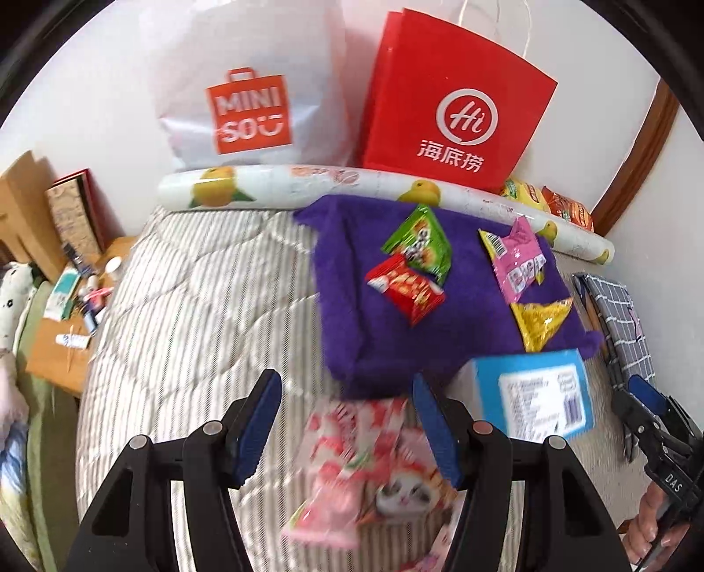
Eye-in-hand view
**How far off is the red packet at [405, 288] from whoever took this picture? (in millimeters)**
The depth is 249 millimeters.

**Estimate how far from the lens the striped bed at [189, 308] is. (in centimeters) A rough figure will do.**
I'd say 23 centimeters.

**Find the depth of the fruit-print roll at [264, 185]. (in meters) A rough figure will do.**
Around 0.27 meters.

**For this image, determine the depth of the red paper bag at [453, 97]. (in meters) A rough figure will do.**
Close to 0.23 meters.

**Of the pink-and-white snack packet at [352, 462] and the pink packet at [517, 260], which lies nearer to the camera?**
Should be the pink-and-white snack packet.

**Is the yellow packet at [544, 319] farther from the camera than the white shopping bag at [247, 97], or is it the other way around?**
The yellow packet is the farther one.

